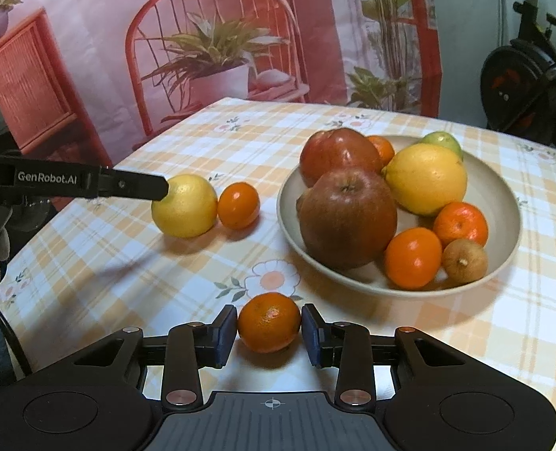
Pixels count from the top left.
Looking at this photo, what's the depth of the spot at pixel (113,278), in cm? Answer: 23.9 cm
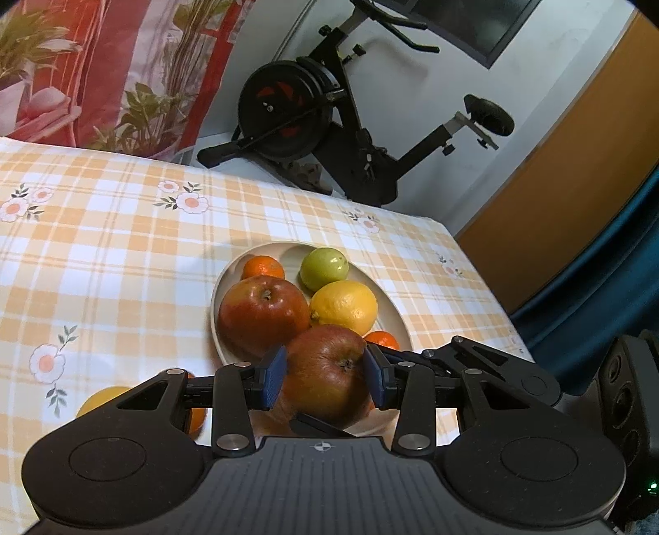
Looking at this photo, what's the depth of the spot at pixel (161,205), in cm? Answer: 29.0 cm
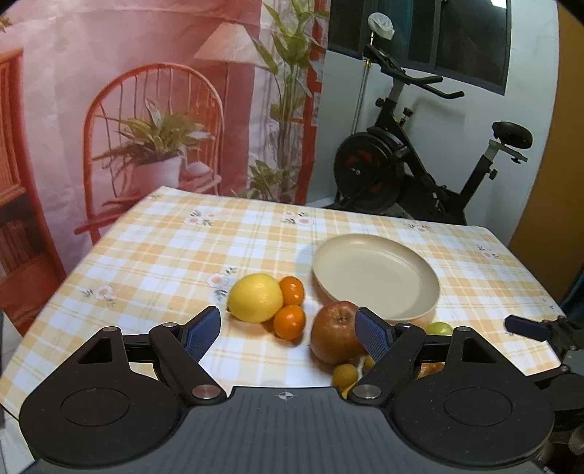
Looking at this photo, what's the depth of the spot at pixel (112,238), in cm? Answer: 42.2 cm
